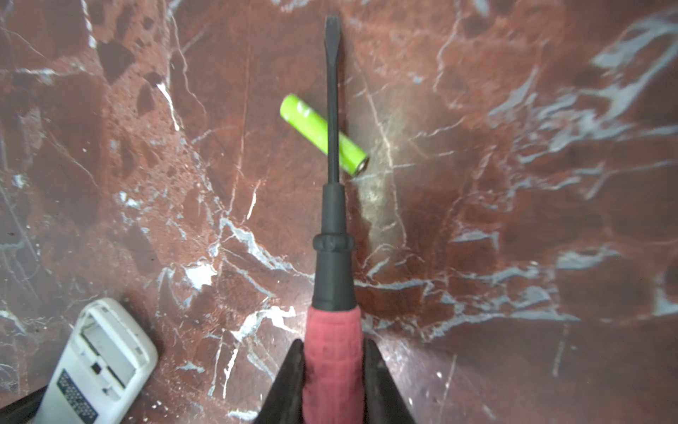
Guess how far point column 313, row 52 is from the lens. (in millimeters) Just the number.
108
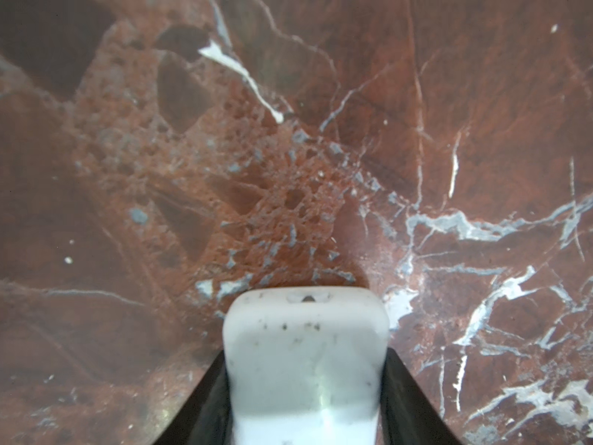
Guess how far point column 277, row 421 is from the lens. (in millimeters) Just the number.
85
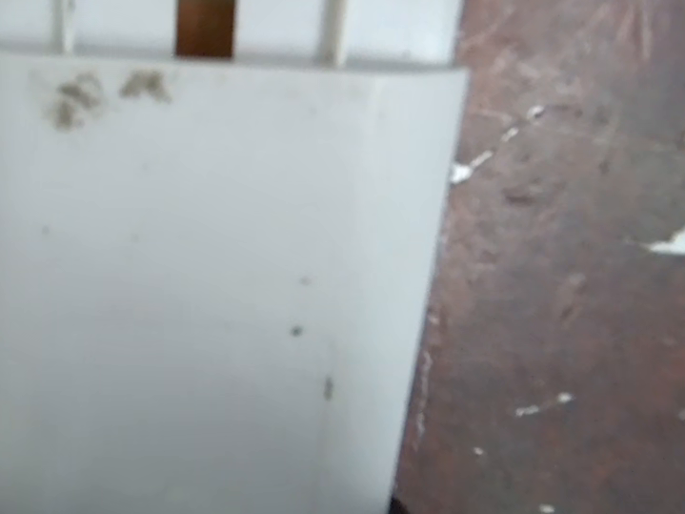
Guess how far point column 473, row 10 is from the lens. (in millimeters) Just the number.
79
